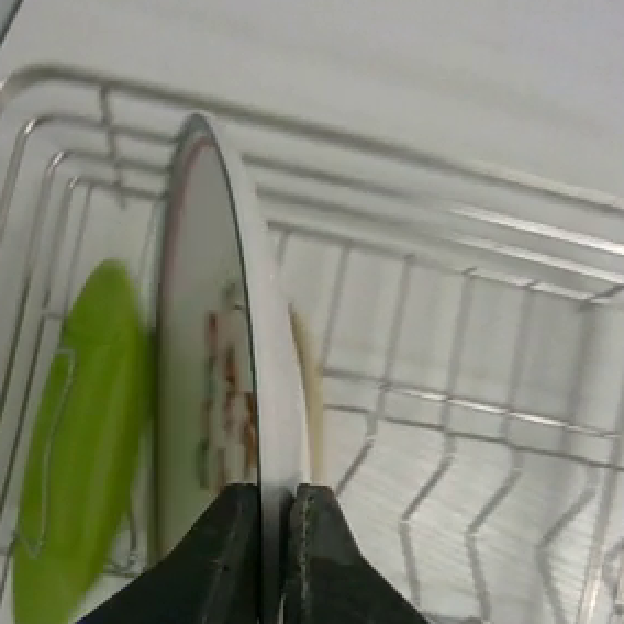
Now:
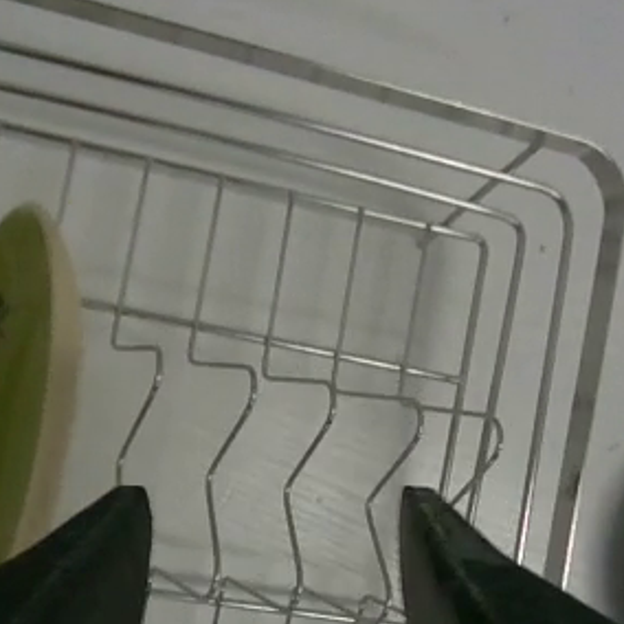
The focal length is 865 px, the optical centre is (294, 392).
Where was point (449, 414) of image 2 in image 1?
[608, 468]
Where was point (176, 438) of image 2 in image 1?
[366, 482]
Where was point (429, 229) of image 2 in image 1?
[590, 300]
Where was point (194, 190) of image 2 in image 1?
[384, 265]
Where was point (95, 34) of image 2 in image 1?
[305, 135]
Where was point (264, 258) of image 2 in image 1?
[445, 326]
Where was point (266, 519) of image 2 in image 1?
[442, 555]
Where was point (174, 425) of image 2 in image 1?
[365, 471]
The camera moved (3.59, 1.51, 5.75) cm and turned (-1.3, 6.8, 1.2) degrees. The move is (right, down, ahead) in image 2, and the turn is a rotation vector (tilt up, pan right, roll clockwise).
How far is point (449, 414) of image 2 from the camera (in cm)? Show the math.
In image 1: (608, 468)
Lens distortion: small
Corrected for the turn = (608, 468) rotated by (1.3, -6.8, -1.2) degrees = (497, 441)
Parallax in x = 497 - 449 = 48 px
Pixels from centre = 497 - 294 = 203 px
Depth = (focal length · move right - pixels from centre · move ahead) / parallax = (865 · 3.59 - 203 · 5.75) / 48 = (3105.35 - 1167.25) / 48 = 1938.1 / 48 = 40.4 cm
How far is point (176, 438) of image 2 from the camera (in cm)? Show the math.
In image 1: (366, 482)
Lens distortion: small
Corrected for the turn = (366, 482) rotated by (1.3, -6.8, -1.2) degrees = (265, 462)
Parallax in x = 265 - 176 = 89 px
Pixels from centre = 265 - 294 = -29 px
Depth = (focal length · move right - pixels from centre · move ahead) / parallax = (865 · 3.59 - (-29) · 5.75) / 89 = (3105.35 - (-166.75)) / 89 = 3272.1 / 89 = 36.8 cm
